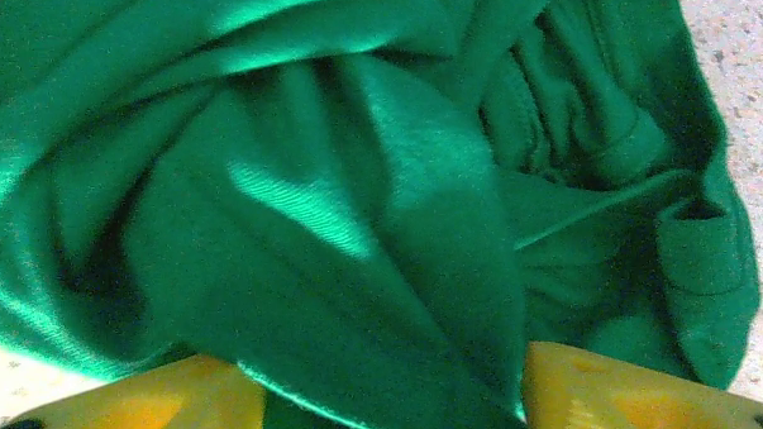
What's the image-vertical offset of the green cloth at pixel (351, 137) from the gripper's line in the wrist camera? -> Up: 4.1 centimeters.
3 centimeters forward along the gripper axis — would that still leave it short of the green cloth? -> No.
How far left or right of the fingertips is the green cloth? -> Left: 0.7 centimeters.
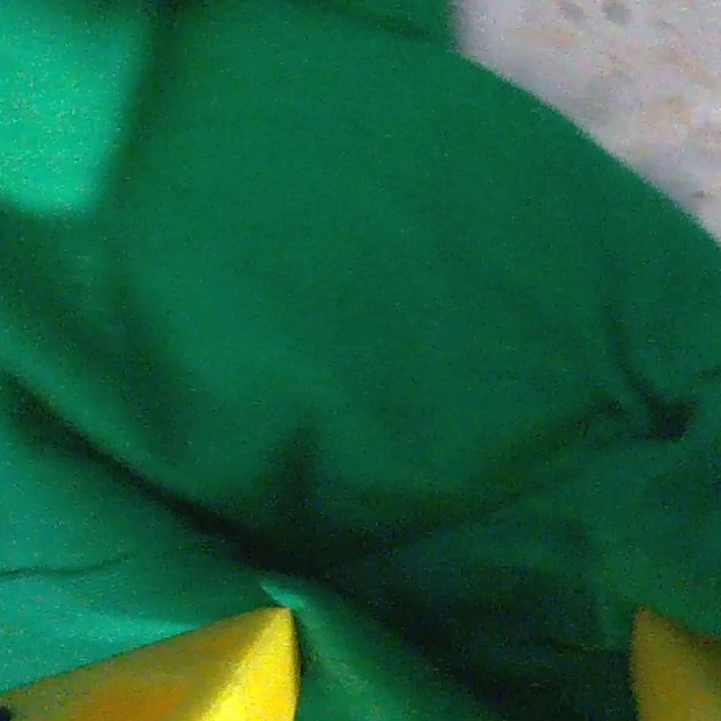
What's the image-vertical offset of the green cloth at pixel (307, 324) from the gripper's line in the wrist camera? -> Up: 3.9 centimeters.
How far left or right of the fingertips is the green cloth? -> Left: 2.4 centimeters.
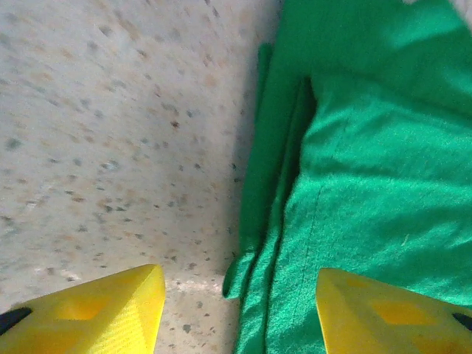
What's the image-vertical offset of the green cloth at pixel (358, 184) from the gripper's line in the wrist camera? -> Up: 1.3 centimeters.
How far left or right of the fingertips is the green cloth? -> Right: 5.1 centimeters.
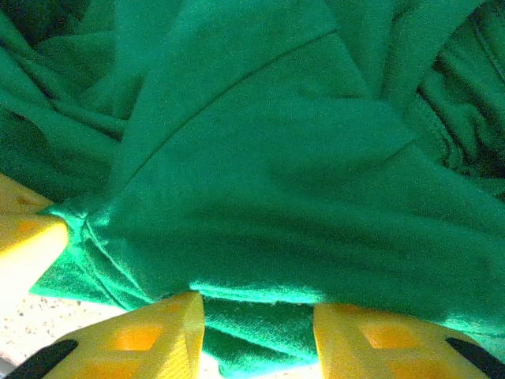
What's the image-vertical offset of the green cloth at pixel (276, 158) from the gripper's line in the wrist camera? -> Up: 4.1 centimeters.
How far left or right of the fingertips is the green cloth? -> Right: 0.5 centimeters.
